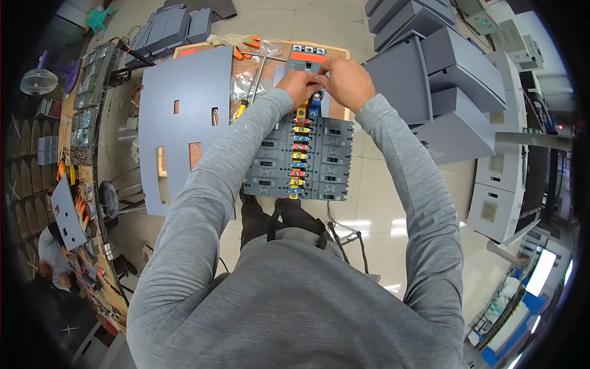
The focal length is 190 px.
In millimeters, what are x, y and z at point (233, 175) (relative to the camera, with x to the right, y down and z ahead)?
(-105, -5, 304)

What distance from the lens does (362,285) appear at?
24.4 centimetres

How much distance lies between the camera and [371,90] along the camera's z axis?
0.27 m

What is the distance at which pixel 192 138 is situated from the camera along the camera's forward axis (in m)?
0.57

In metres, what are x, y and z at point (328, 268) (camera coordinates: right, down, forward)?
(0.055, 0.156, 0.303)

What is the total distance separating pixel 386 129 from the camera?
0.25m

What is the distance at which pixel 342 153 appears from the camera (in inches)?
19.98

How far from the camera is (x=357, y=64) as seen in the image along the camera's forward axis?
0.896 ft

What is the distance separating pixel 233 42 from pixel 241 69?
125 mm

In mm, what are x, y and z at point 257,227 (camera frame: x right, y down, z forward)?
(-150, 183, 693)

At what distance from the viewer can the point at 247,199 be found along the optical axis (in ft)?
3.94

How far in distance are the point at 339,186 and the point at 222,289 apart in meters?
0.41

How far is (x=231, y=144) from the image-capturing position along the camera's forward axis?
299 millimetres

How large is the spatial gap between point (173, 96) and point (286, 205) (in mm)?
829

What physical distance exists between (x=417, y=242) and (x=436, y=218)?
49 mm

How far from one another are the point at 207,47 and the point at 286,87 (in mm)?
461

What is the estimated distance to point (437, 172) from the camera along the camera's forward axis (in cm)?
23.2

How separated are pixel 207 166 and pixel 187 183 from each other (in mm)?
43
